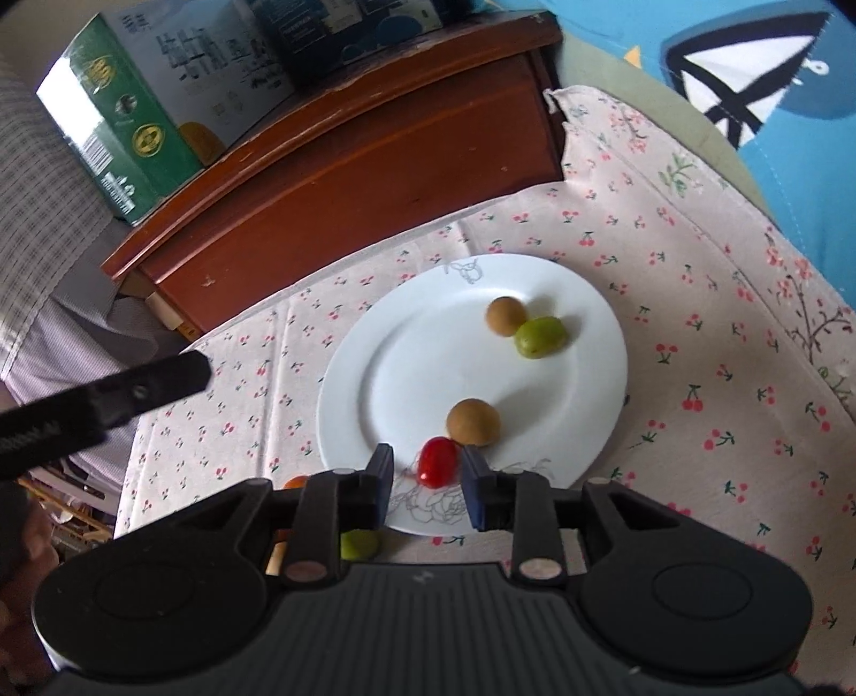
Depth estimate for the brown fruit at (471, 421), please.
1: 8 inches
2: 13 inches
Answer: 1
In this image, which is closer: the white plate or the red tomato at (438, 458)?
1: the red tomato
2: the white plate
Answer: 1
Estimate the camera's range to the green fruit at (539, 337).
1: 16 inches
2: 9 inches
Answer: 2
